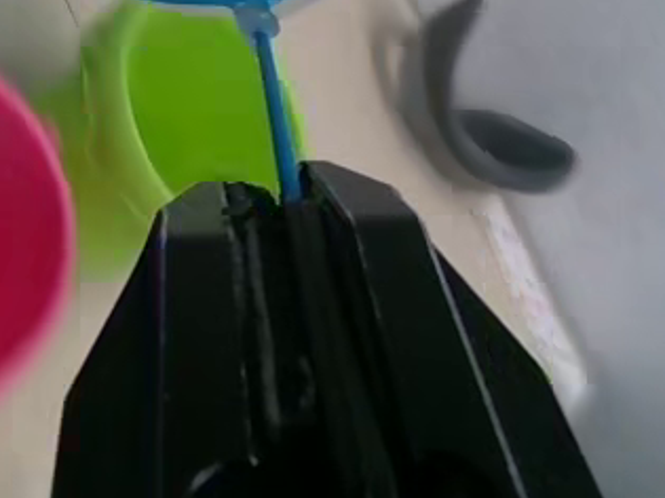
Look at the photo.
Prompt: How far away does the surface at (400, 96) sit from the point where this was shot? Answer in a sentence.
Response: The surface at (400, 96) has a depth from the camera of 62.4 cm.

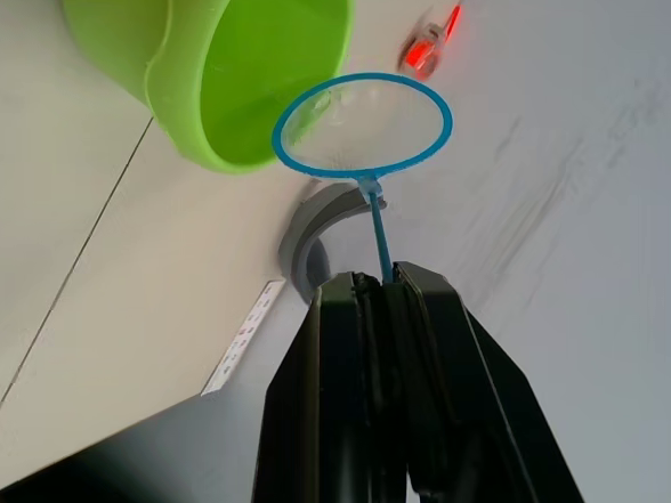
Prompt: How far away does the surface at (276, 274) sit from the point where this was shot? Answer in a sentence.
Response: The surface at (276, 274) has a depth from the camera of 61.6 cm.

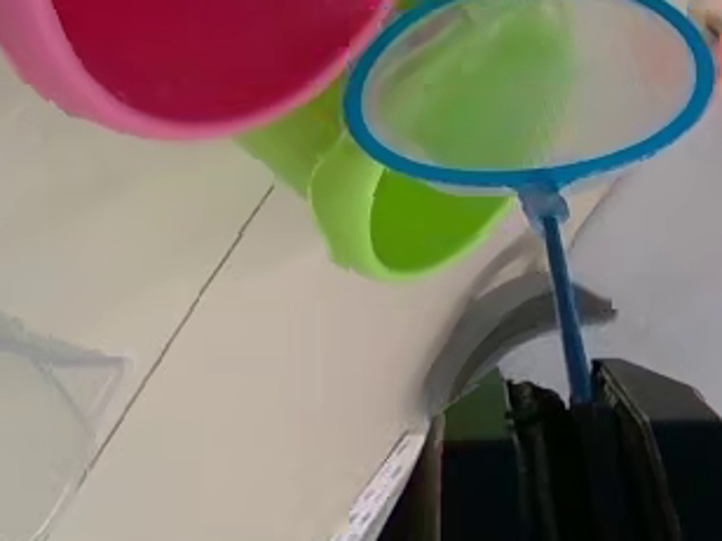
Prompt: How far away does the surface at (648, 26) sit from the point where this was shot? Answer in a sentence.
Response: The surface at (648, 26) has a depth from the camera of 20.6 cm.

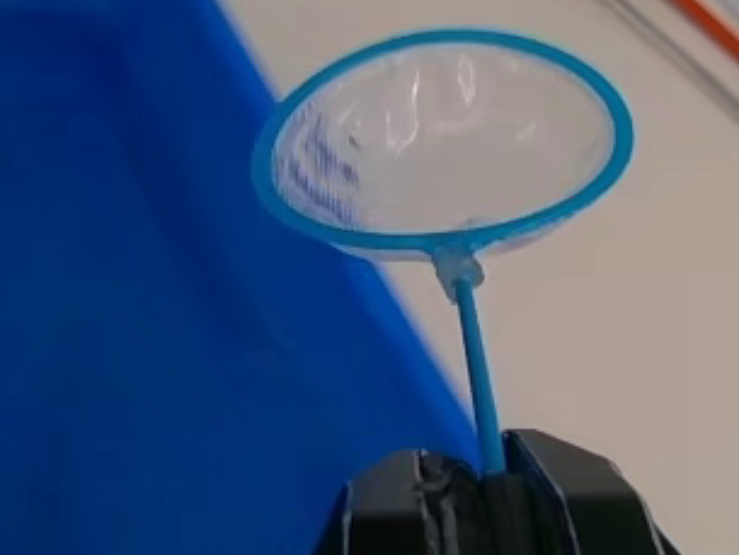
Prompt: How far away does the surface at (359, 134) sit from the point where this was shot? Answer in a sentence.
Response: The surface at (359, 134) has a depth from the camera of 20.2 cm.

